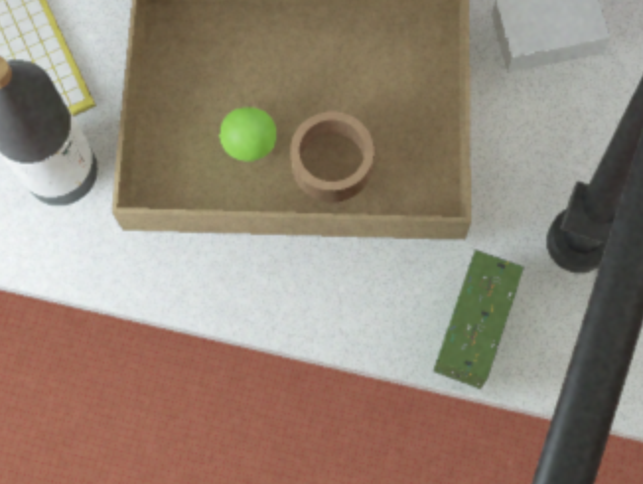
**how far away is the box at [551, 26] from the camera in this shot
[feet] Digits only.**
4.8

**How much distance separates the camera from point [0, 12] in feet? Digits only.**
5.0

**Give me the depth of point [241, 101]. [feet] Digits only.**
4.9

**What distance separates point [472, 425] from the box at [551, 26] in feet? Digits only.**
2.8

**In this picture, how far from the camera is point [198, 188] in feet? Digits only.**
4.8

